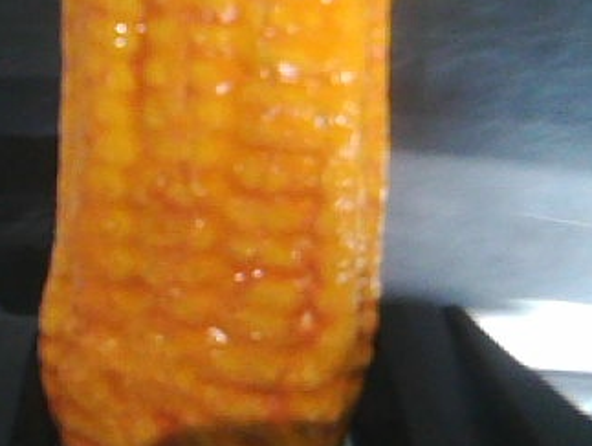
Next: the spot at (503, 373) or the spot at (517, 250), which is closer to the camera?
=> spot at (503, 373)
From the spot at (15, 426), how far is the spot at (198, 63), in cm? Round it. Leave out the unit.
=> 4
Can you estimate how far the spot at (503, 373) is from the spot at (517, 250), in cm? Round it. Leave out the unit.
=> 5
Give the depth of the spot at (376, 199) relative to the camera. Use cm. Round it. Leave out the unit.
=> 10
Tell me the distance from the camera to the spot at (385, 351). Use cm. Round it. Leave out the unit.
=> 10
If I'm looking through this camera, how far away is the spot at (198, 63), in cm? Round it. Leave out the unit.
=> 9
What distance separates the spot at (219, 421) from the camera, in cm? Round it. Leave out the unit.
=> 10
